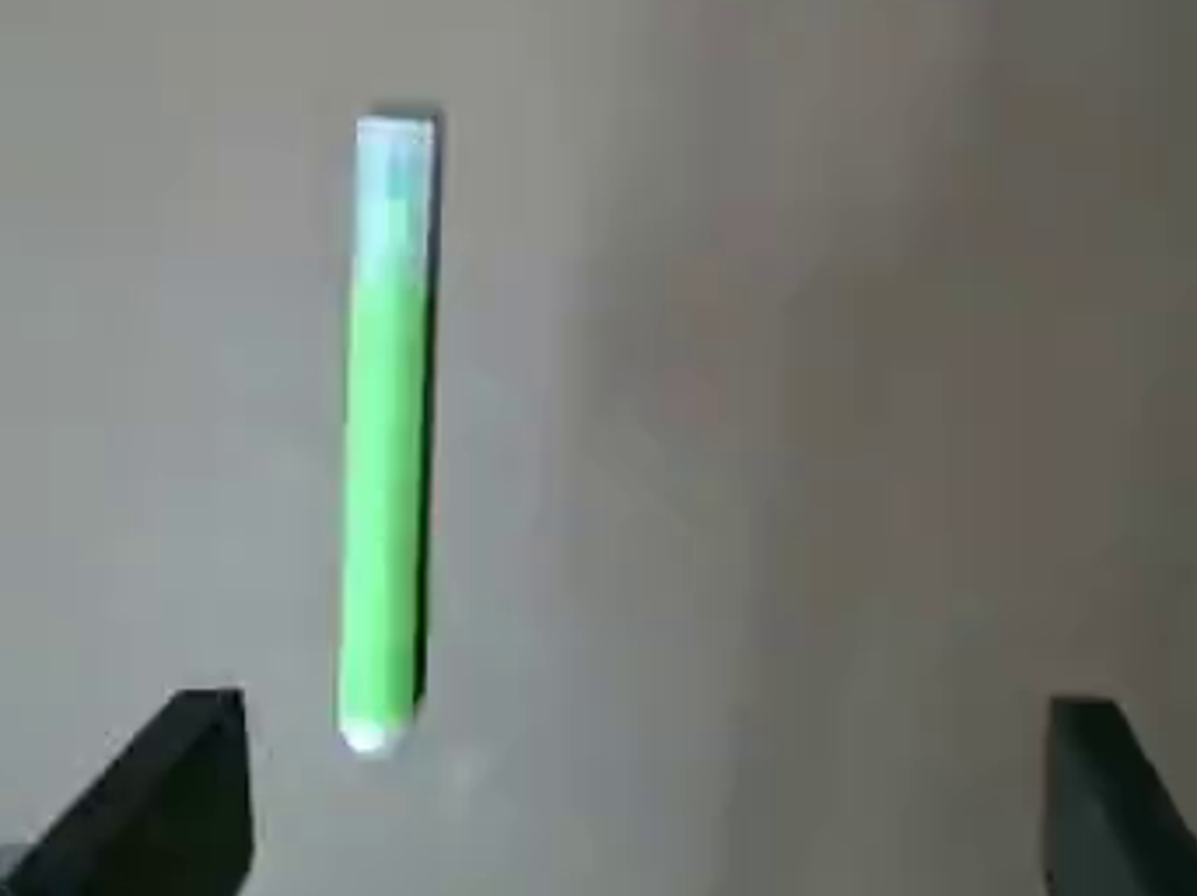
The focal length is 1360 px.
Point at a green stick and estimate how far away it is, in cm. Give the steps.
Pixel: (390, 432)
Opposite edges: (377, 757), (398, 114)
Size in the image = √((398 − 377)² + (757 − 114)²) = 643 px
Physical size ≈ 13.6 cm
Depth = focal length × physical size / size in the image = 1360 × 13.6 / 643 = 28.8 cm
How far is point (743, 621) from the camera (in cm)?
28.4
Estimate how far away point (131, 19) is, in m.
0.28
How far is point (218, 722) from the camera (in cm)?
13.1
